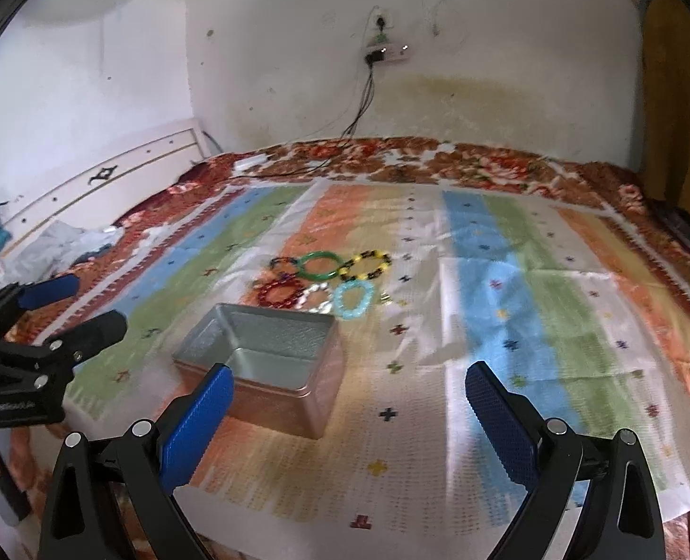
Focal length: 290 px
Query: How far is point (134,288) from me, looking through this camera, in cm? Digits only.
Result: 46.2
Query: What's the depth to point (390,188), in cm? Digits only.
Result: 78.1
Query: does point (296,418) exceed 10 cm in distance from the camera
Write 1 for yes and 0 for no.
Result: 1
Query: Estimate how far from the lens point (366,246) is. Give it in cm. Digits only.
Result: 51.2
